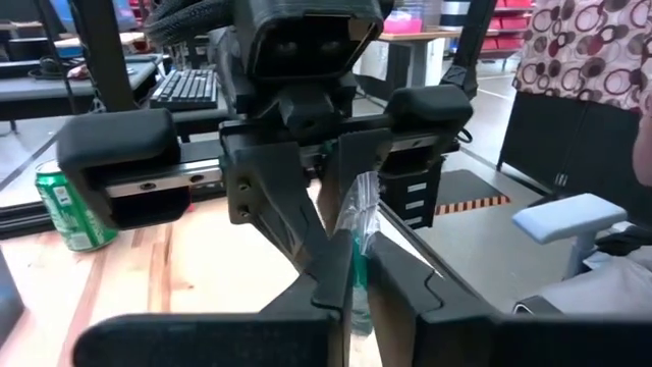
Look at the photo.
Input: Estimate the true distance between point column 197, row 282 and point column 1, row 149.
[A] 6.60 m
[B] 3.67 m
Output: [B] 3.67 m
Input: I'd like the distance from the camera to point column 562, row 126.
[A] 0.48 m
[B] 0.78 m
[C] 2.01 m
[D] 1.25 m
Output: [C] 2.01 m
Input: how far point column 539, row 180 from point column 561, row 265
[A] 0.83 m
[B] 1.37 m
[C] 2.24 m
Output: [A] 0.83 m
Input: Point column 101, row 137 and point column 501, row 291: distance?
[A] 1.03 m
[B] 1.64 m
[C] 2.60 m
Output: [B] 1.64 m
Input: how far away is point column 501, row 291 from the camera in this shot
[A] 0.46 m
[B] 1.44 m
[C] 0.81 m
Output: [B] 1.44 m
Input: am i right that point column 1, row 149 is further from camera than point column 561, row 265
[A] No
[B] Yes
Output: [B] Yes
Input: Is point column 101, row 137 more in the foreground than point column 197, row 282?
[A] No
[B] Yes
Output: [B] Yes
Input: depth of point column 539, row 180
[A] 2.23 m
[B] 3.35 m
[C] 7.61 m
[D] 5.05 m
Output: [A] 2.23 m
